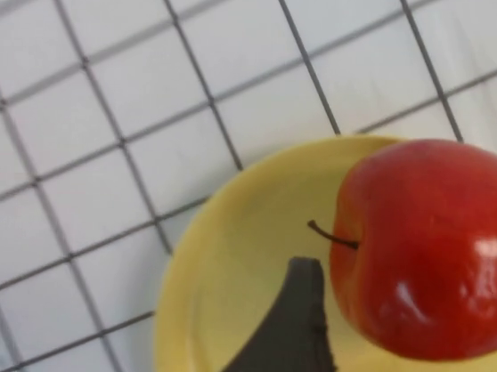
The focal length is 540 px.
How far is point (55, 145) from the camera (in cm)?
26.6
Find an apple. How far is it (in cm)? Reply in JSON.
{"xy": [446, 255], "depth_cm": 14.9}
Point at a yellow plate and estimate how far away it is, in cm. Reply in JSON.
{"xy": [226, 270], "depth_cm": 25.4}
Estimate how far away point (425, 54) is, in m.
0.237
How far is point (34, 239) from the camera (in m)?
0.271
